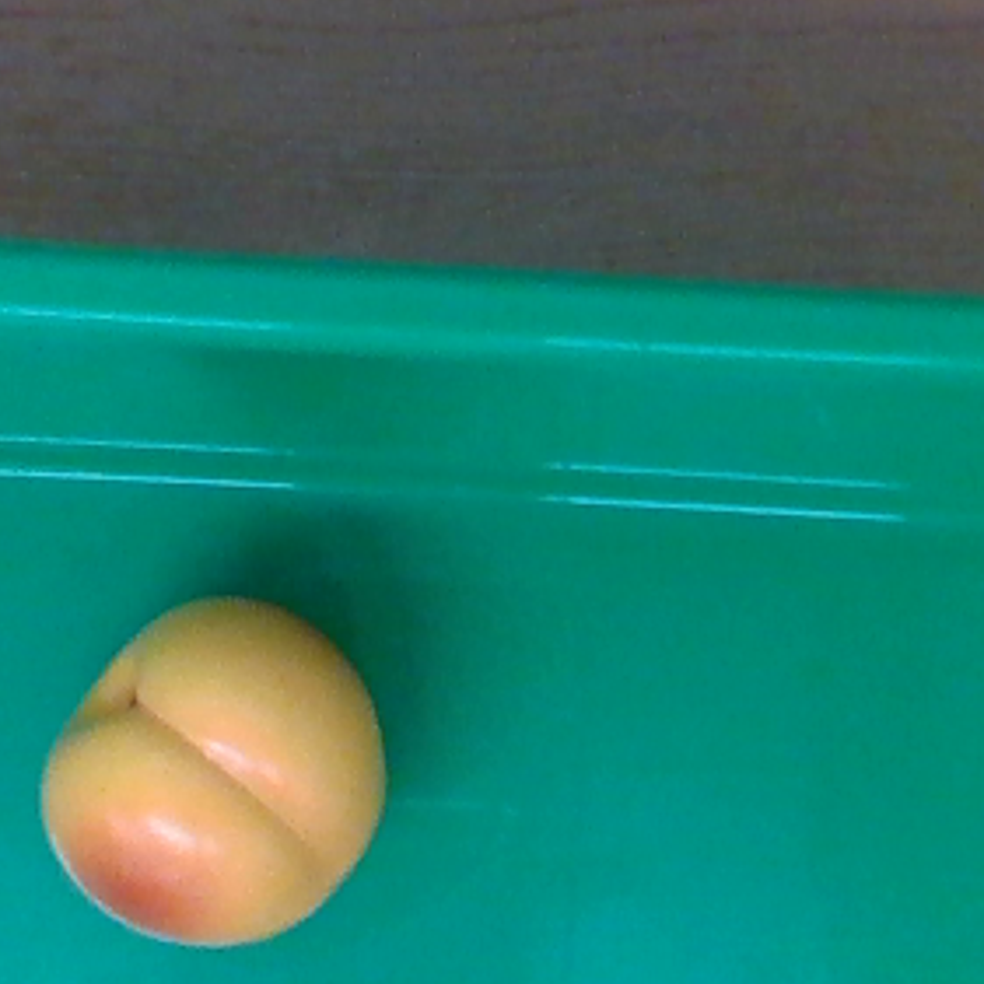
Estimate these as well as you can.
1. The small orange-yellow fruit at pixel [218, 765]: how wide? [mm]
Around 57 millimetres across.
